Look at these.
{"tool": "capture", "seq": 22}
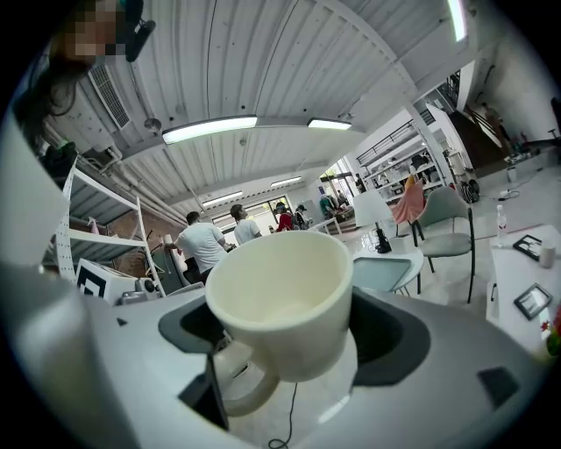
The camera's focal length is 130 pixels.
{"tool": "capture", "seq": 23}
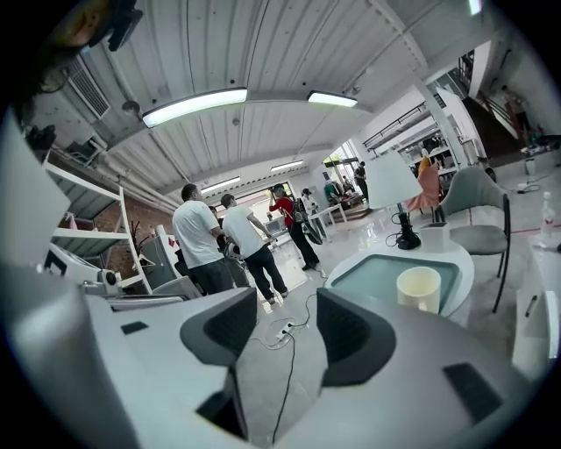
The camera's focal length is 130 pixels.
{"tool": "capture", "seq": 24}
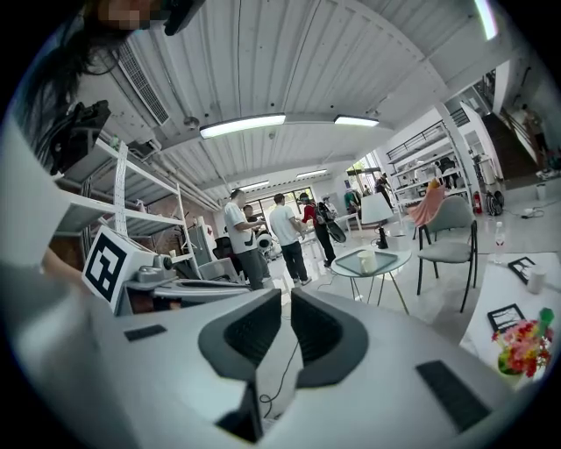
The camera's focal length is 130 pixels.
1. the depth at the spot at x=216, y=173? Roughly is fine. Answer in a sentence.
The spot at x=216, y=173 has a depth from the camera of 315 cm.
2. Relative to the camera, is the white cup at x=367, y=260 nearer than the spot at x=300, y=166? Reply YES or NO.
YES
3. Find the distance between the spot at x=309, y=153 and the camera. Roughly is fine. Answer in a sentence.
In camera coordinates, the spot at x=309, y=153 has a depth of 360 cm.
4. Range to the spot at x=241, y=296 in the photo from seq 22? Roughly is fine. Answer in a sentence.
In camera coordinates, the spot at x=241, y=296 in the photo from seq 22 has a depth of 10 cm.
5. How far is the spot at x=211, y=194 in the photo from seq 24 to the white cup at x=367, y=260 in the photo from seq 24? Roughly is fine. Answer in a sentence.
From the spot at x=211, y=194 in the photo from seq 24 to the white cup at x=367, y=260 in the photo from seq 24 it is 463 cm.
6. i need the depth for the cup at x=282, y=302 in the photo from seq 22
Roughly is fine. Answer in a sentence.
The image puts the cup at x=282, y=302 in the photo from seq 22 at a depth of 12 cm.
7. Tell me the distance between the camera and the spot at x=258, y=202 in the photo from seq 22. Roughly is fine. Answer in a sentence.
The camera is separated from the spot at x=258, y=202 in the photo from seq 22 by 462 cm.
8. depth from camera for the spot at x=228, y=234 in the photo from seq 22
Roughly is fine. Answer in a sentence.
The distance from the camera to the spot at x=228, y=234 in the photo from seq 22 comes out to 430 cm.
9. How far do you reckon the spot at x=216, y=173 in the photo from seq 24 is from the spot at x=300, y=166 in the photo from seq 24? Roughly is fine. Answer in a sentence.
The straight-line distance between the spot at x=216, y=173 in the photo from seq 24 and the spot at x=300, y=166 in the photo from seq 24 is 246 cm.
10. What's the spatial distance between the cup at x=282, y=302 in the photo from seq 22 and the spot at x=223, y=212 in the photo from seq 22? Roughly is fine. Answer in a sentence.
A string stretched from the cup at x=282, y=302 in the photo from seq 22 to the spot at x=223, y=212 in the photo from seq 22 would measure 476 cm.
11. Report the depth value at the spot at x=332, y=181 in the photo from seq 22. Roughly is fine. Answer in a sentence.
The depth of the spot at x=332, y=181 in the photo from seq 22 is 489 cm.
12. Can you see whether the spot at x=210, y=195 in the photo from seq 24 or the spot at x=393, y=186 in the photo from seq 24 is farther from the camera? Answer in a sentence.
Ranking the spot at x=210, y=195 in the photo from seq 24 and the spot at x=393, y=186 in the photo from seq 24 by depth, the farther comes out as the spot at x=210, y=195 in the photo from seq 24.
